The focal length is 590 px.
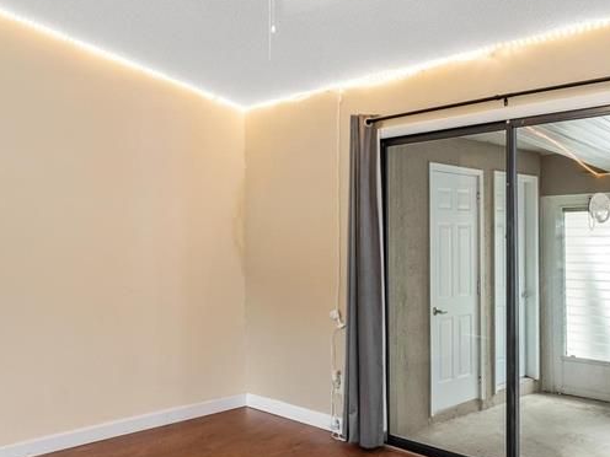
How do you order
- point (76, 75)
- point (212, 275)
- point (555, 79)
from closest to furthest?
point (555, 79), point (76, 75), point (212, 275)

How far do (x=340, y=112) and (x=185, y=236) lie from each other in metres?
1.59

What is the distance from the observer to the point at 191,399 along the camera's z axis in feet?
15.8

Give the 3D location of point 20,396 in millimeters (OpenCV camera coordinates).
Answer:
(-1899, 1119, 3796)

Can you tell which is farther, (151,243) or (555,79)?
(151,243)

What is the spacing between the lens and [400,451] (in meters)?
4.15

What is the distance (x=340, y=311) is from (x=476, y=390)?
112 cm

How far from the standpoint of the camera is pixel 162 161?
466cm

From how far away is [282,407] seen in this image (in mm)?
4928

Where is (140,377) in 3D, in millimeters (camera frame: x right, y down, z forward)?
(-1277, 1158, 4469)

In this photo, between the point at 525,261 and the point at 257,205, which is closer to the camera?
the point at 525,261

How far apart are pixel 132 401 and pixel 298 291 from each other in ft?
5.12

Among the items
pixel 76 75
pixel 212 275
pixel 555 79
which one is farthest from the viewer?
pixel 212 275

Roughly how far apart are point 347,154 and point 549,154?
4.75ft

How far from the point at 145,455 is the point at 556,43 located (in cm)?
363

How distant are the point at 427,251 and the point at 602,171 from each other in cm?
129

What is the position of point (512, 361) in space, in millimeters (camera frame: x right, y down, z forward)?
(1260, 823, 3688)

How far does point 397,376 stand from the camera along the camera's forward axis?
4.40 meters

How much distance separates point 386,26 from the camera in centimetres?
350

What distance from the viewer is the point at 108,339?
14.0ft

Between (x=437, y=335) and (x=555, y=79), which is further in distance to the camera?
(x=437, y=335)

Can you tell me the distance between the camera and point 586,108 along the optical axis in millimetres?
3378

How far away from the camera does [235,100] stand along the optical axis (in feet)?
16.9
